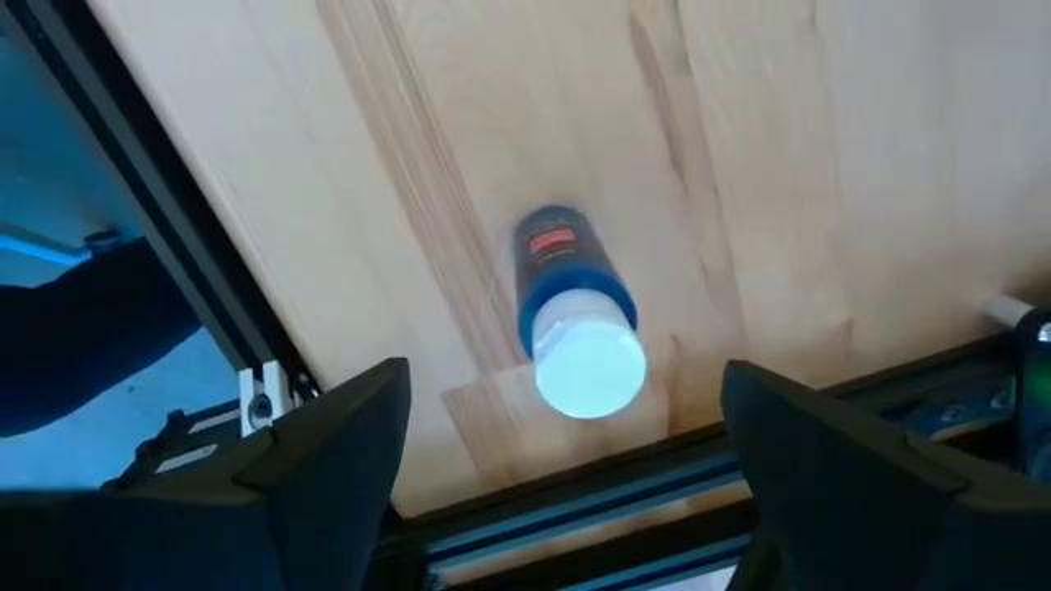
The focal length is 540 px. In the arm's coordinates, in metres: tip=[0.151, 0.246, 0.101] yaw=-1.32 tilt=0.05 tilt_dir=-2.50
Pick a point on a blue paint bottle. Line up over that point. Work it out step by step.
Blue paint bottle: pixel (578, 317)
Going straight down, the gripper lands at: (567, 346)
Gap right in the picture ≈ 0.002 m
Gap up in the picture ≈ 0.006 m
Picture right, in the arm's axes = (cos(yaw), sin(yaw)) = (cos(-1.32), sin(-1.32)) = (0.248, -0.969)
Picture up, in the arm's axes = (-sin(yaw), cos(yaw)) = (0.969, 0.248)
Move = gap right · picture right + gap up · picture up = 0.002 · (0.248, -0.969) + 0.006 · (0.969, 0.248) = (0.006, 0.000) m
Target = tip + move = (0.151, 0.246) + (0.006, 0.000) = (0.157, 0.246) m
Distance to move = √(0.006² + 0.000²) = 0.006 m
Lined up before moving (within 0.02 m)? 0.006 < 0.02, so yes
